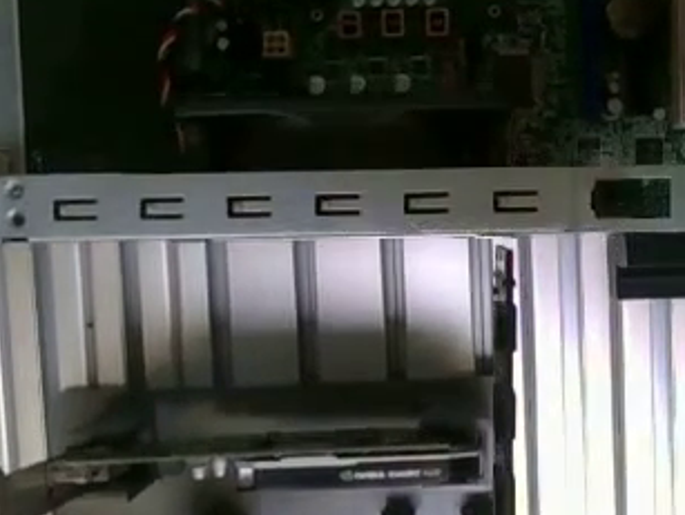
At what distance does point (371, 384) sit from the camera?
392 mm

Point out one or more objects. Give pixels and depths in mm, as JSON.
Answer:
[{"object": "expansion card", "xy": [264, 464], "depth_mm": 321}, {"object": "case side wall", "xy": [282, 208], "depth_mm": 223}]

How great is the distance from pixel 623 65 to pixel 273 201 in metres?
0.20

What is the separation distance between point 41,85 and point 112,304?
0.538ft

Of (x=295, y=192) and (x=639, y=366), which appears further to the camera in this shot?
(x=639, y=366)

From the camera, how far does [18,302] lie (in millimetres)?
409

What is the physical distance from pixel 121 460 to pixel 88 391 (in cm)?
8.9

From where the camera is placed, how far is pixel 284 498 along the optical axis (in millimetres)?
394

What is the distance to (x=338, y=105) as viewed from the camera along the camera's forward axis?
23.9cm

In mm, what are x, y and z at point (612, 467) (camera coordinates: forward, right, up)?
(380, 120, -94)

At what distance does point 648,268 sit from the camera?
0.24 metres

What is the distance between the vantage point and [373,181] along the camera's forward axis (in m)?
0.22

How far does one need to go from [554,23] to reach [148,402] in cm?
24.3

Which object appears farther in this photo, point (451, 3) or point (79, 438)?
point (79, 438)

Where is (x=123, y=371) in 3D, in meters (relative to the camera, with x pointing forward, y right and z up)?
(0.406, -0.097, -0.051)

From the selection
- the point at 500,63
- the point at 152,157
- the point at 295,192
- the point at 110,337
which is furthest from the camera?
the point at 110,337

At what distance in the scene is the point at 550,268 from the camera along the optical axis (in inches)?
14.90

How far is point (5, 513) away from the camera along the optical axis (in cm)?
29.2
